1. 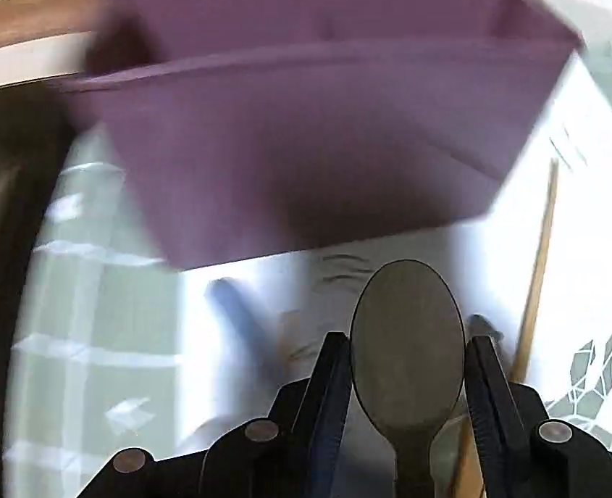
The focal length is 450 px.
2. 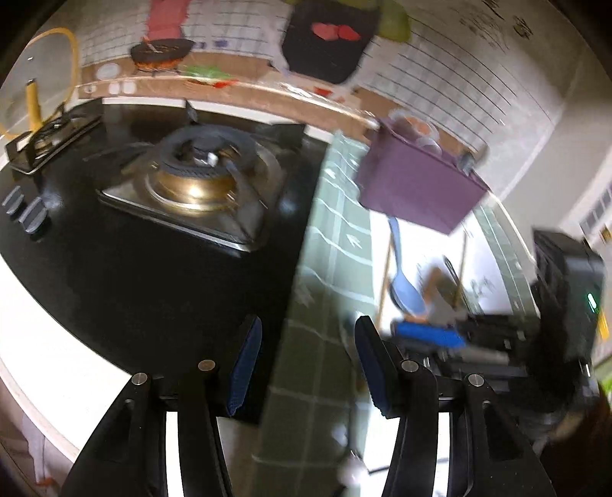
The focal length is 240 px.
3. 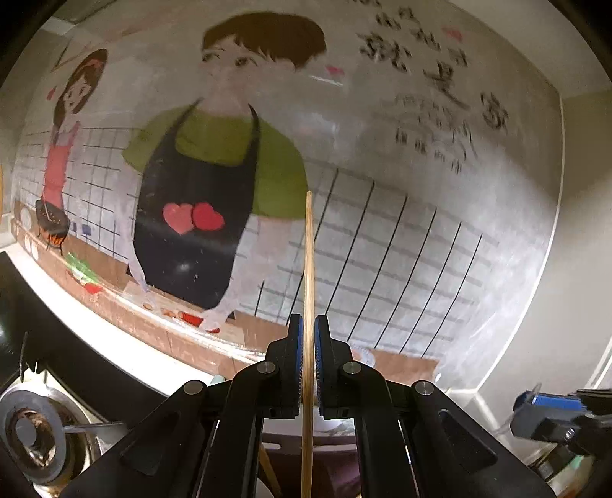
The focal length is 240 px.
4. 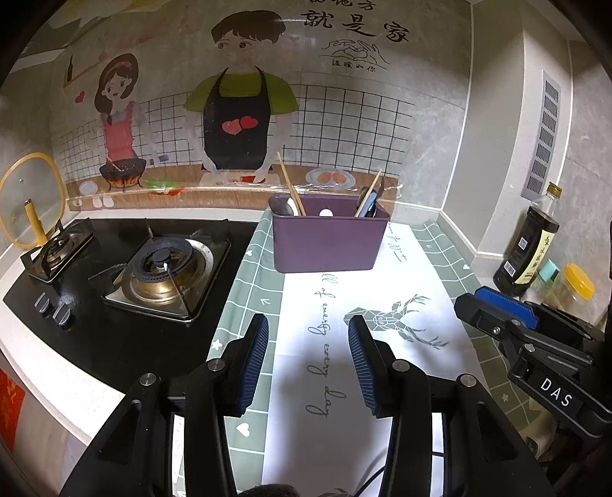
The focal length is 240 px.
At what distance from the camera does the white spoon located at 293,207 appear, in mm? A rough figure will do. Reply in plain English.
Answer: In camera coordinates, the white spoon located at 293,207 has a depth of 371 millimetres.
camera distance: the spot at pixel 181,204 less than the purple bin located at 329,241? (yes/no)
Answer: No.
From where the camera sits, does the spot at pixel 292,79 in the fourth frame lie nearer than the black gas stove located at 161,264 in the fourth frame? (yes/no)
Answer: No.
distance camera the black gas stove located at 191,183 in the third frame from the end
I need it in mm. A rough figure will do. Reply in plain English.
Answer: Along the camera's viewing axis, the black gas stove located at 191,183 in the third frame from the end is 199 millimetres out.
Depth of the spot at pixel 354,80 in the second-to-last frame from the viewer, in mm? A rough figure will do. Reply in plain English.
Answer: From the lens, the spot at pixel 354,80 in the second-to-last frame is about 204 millimetres away.
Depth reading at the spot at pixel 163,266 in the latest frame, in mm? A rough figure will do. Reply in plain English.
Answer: The distance from the camera to the spot at pixel 163,266 in the latest frame is 336 millimetres.
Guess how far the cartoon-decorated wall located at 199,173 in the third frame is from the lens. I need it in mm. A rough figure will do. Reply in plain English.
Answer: The cartoon-decorated wall located at 199,173 in the third frame appears at a camera distance of 238 millimetres.
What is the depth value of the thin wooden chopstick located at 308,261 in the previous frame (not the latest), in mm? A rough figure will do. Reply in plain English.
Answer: From the lens, the thin wooden chopstick located at 308,261 in the previous frame (not the latest) is about 156 millimetres away.
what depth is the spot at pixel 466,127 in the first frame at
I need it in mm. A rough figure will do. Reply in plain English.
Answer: The distance between the lens and the spot at pixel 466,127 in the first frame is 154 millimetres.
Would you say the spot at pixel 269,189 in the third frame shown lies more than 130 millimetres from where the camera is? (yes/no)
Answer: Yes.
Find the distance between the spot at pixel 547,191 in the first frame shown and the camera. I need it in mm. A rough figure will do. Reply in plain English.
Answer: Along the camera's viewing axis, the spot at pixel 547,191 in the first frame shown is 225 millimetres out.
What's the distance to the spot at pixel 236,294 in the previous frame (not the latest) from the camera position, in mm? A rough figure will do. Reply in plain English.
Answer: The distance between the camera and the spot at pixel 236,294 in the previous frame (not the latest) comes out to 274 millimetres.
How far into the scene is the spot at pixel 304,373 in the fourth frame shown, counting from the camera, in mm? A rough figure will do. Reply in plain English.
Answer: The estimated depth of the spot at pixel 304,373 in the fourth frame shown from the camera is 255 millimetres.
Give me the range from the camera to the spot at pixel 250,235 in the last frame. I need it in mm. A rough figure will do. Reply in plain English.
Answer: The photo places the spot at pixel 250,235 in the last frame at a depth of 471 millimetres.
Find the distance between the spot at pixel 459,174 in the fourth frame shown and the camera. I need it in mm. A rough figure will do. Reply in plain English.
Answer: The depth of the spot at pixel 459,174 in the fourth frame shown is 468 millimetres.
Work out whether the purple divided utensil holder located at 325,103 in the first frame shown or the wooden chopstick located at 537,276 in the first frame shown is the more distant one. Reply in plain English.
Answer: From the camera's viewpoint, the farther of the purple divided utensil holder located at 325,103 in the first frame shown and the wooden chopstick located at 537,276 in the first frame shown is the wooden chopstick.
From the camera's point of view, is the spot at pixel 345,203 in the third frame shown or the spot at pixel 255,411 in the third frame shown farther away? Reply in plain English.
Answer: Comparing how far the spot at pixel 255,411 in the third frame shown and the spot at pixel 345,203 in the third frame shown are from the camera, the farther is the spot at pixel 345,203 in the third frame shown.
